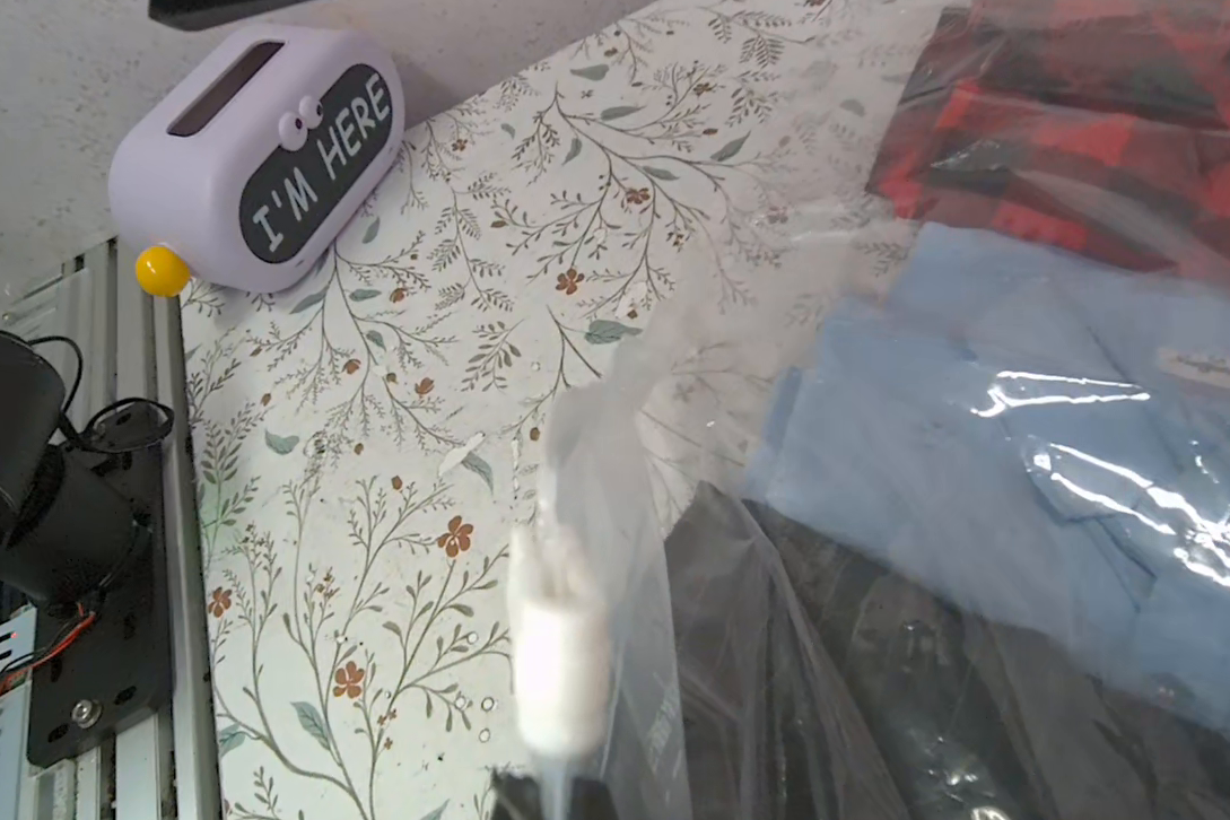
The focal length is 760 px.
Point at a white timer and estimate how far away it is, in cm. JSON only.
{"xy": [258, 158], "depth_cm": 47.3}
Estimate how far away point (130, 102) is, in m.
0.577
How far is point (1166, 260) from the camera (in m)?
0.328
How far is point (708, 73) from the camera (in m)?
0.544
